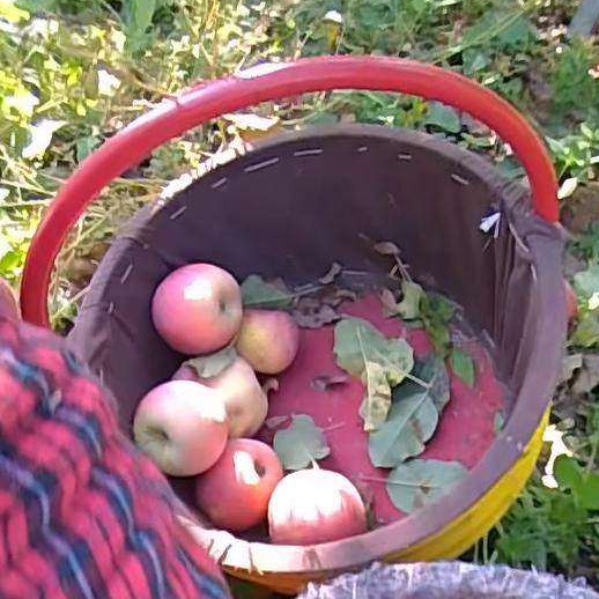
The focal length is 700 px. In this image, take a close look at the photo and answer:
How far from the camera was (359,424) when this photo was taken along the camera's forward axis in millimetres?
654

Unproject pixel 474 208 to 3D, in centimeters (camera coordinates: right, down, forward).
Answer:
(14.9, -7.7, 59.6)

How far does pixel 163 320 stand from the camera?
24.45 inches

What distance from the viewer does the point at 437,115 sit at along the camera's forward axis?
3.335 ft

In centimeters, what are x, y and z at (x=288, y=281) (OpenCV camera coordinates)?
(-1.2, -1.9, 74.2)

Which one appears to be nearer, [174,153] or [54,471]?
[54,471]

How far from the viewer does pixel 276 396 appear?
69.6 centimetres

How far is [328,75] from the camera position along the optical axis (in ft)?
1.265

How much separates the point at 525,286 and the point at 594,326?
11.18 inches

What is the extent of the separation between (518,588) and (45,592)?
281mm

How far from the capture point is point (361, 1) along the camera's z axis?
1163 mm

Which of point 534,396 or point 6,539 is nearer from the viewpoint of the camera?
point 6,539

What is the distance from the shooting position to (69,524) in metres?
0.220

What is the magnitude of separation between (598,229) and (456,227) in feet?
1.147

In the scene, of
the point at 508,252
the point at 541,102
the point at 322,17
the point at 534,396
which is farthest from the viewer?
the point at 322,17

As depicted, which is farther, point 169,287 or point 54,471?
point 169,287

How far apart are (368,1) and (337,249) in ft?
2.104

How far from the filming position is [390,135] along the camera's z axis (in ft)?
2.063

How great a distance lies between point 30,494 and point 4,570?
2.4 cm

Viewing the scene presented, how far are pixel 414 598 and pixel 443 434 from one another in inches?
9.70

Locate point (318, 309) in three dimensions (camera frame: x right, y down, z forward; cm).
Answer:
(2.0, 1.0, 75.0)

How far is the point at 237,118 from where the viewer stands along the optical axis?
0.718 meters

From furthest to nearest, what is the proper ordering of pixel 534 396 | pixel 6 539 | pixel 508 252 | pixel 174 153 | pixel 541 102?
pixel 541 102 > pixel 174 153 > pixel 508 252 > pixel 534 396 > pixel 6 539
